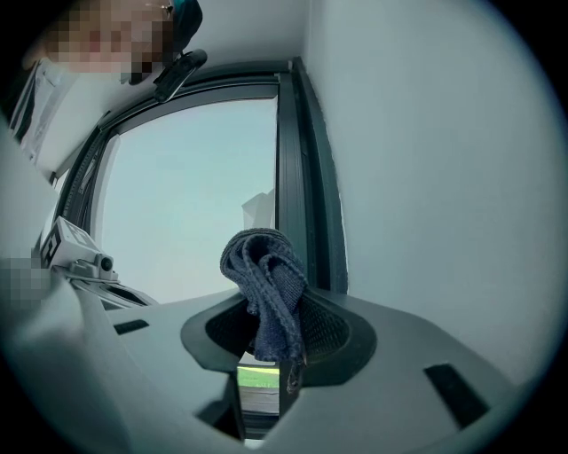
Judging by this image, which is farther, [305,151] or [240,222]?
[240,222]

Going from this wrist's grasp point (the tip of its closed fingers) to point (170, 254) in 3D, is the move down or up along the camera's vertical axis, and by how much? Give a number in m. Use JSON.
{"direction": "down", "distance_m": 0.029}

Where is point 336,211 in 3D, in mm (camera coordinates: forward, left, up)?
(126, -52, 12)

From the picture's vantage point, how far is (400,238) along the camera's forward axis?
6.1 cm

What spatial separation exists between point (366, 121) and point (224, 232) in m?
0.325

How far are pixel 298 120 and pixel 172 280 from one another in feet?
1.567

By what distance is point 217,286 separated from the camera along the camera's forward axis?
29.2cm

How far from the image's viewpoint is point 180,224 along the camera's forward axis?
307mm

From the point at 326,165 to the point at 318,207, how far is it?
49 millimetres

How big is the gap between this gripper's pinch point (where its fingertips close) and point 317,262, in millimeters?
53

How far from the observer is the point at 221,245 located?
304 millimetres

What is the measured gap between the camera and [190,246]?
303 millimetres

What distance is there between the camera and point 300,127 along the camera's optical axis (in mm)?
185

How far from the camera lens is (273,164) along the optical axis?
1.088ft

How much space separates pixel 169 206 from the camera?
30.8 cm

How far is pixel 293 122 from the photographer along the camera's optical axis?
7.41 inches

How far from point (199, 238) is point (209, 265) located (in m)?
0.072

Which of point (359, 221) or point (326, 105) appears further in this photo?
point (326, 105)

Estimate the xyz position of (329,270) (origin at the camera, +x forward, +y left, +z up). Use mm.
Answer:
(113, -41, -42)

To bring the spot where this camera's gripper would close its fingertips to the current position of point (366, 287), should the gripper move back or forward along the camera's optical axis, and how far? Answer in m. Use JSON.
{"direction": "back", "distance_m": 0.020}

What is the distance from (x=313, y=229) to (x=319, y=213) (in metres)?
0.019

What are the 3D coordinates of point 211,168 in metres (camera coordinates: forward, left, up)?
(0.325, 0.196, 0.150)

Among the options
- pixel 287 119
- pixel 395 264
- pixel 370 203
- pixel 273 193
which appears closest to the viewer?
pixel 395 264

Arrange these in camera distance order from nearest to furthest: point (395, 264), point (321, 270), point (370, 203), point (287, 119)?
1. point (395, 264)
2. point (370, 203)
3. point (321, 270)
4. point (287, 119)

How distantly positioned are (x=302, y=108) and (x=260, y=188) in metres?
0.196

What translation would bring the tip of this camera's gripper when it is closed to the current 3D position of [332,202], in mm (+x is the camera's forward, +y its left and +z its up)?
(21, -55, 74)

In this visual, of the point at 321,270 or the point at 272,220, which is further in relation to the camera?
the point at 272,220
